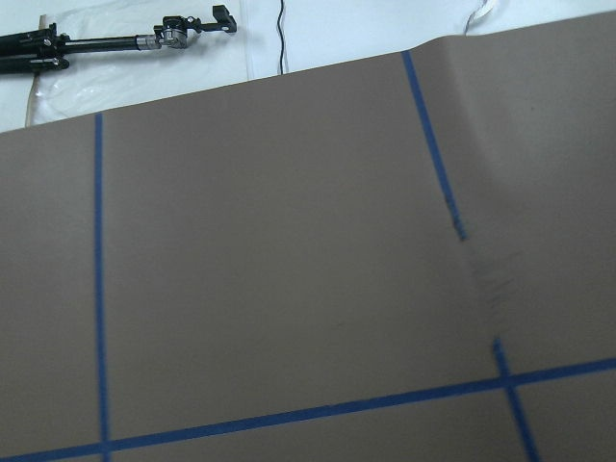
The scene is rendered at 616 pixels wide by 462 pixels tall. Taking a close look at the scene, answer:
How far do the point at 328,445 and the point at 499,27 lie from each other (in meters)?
0.630

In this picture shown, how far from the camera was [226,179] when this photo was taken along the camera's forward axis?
0.528 meters

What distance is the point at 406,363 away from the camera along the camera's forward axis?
43.7 centimetres

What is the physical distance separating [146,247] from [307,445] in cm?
27.4

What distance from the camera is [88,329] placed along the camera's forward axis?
0.488 metres

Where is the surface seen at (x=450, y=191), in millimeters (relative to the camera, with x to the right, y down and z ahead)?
(156, -47, 489)

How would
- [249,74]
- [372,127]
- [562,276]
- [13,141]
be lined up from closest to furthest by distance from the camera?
1. [562,276]
2. [372,127]
3. [13,141]
4. [249,74]

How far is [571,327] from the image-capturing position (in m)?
0.429

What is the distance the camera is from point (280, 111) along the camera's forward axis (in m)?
0.549

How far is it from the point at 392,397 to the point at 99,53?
69.5 cm

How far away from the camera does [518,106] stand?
512 mm

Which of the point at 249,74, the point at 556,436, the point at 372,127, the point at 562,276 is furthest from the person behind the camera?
the point at 249,74

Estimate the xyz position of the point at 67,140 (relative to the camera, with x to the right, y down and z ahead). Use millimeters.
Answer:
(-308, -120, 572)

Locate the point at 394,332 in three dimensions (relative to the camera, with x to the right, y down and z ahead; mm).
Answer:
(86, 99, 448)

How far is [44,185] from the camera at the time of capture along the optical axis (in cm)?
55.5

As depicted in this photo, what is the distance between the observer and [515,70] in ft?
1.731

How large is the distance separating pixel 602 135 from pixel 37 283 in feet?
2.150

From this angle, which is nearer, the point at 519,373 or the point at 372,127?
the point at 519,373

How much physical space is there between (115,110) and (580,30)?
0.585 m

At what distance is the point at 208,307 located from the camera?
1.575ft

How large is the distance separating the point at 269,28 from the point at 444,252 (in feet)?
1.568

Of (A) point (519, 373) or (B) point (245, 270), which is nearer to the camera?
(A) point (519, 373)

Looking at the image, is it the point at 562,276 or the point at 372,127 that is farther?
the point at 372,127
